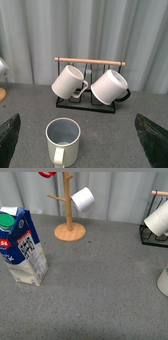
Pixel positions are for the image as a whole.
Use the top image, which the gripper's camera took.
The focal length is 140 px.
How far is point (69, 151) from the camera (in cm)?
31.0
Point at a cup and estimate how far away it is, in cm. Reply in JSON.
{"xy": [62, 141], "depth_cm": 40.7}
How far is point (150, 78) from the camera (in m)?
0.655
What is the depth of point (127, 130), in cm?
44.7
